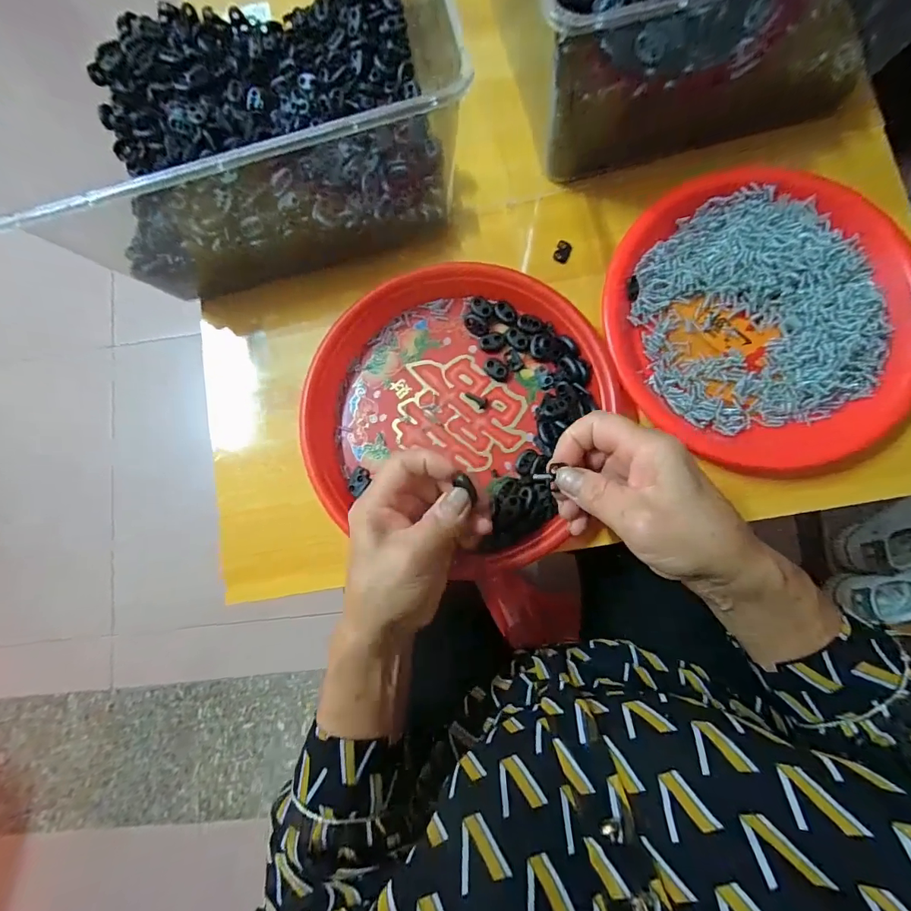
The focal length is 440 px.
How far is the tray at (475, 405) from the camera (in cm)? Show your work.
Edges: (300, 411), (633, 411)
Real size ~ 26.0 cm
Apparent size = 633 - 300 = 333 px
Distance from the camera = focal length * real size / apparent size = 440 * 26.0 / 333 = 34.4 cm
